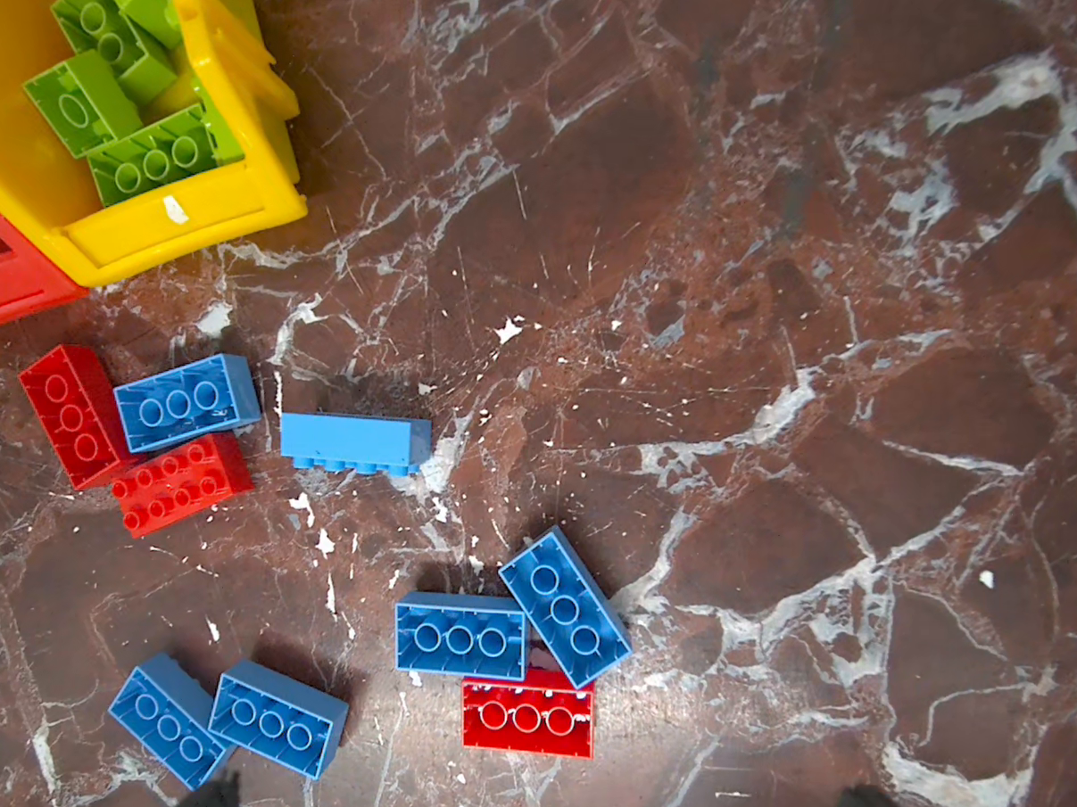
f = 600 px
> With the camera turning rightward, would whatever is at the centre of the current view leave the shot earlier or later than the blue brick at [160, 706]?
later
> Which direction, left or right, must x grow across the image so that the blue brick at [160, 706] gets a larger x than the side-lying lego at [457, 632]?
left
